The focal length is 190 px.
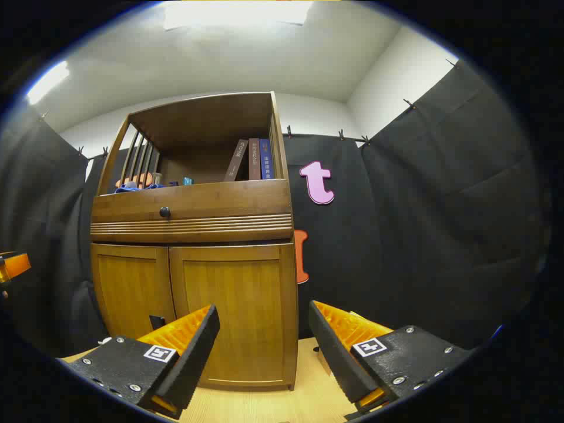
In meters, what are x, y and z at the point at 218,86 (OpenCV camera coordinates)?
(-0.688, -1.710, 1.688)

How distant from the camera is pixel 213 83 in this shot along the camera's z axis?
1611 mm

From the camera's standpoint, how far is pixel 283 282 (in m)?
0.372

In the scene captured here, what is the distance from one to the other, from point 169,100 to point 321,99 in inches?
77.63

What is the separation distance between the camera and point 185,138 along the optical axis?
759 millimetres

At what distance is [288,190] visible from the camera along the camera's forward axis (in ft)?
1.458

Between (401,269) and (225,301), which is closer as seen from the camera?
(225,301)

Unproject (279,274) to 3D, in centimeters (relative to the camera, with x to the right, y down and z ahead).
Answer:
(-0.3, 15.1, 37.9)

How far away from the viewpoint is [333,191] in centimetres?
110.0

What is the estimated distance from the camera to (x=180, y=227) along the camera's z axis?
1.220 ft

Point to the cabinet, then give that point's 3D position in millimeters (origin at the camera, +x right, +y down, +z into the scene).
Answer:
(192, 246), at (-195, 88, 375)

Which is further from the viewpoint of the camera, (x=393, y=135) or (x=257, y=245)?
(x=393, y=135)

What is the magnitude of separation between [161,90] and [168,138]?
1.603 m

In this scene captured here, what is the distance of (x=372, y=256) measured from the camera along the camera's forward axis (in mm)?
1016

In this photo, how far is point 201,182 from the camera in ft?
2.646

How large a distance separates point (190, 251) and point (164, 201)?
0.497 ft

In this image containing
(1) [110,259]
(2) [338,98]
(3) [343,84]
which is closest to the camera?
(1) [110,259]

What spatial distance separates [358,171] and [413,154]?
424 mm
